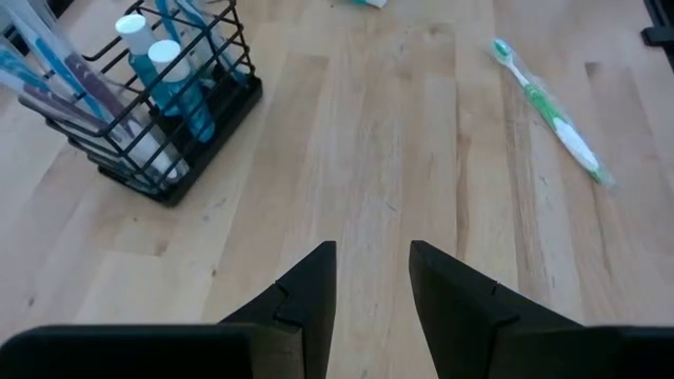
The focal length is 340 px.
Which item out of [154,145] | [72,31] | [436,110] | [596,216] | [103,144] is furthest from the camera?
[72,31]

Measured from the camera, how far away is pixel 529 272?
26.4cm

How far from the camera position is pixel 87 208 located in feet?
0.964

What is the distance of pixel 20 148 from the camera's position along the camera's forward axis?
0.325 meters

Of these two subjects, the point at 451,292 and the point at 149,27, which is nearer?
the point at 451,292

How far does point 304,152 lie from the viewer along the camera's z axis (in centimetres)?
32.0

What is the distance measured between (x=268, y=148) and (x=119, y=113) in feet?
0.414

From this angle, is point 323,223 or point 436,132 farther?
point 436,132

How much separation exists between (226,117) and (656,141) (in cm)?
41.0

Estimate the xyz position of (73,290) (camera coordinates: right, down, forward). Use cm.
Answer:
(-20.6, 7.5, 26.1)

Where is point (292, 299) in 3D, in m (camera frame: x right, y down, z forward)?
(-0.009, 0.021, 0.067)

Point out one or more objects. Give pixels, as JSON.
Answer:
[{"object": "station", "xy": [153, 100]}]

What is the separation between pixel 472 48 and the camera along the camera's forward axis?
15.16 inches

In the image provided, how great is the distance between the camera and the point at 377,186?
302 millimetres

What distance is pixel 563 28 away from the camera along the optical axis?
400mm

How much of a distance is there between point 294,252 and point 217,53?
17.0 centimetres

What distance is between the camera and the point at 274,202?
296mm

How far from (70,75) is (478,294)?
10.09 inches
